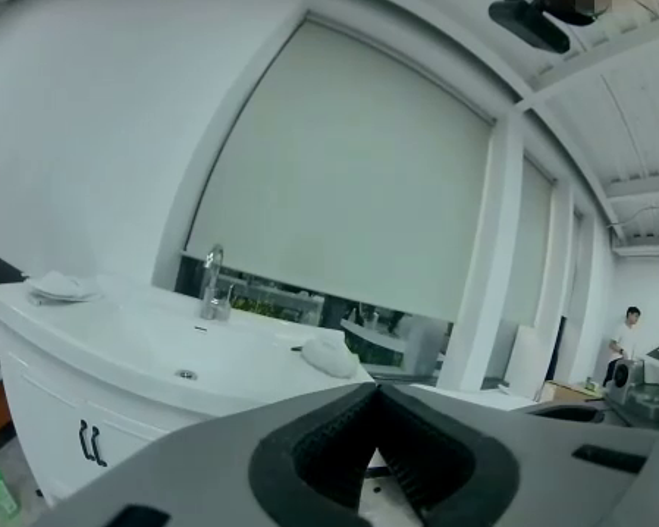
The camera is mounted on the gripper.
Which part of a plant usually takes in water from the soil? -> The roots
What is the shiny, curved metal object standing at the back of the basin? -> A faucet
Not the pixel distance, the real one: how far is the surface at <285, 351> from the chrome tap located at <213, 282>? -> Just about 0.34 metres.
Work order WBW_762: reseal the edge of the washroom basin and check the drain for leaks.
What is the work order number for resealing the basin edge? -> WBW_762
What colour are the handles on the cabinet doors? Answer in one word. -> Black
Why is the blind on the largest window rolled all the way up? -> It isn't rolled all the way up; it is pulled down over most of the window.
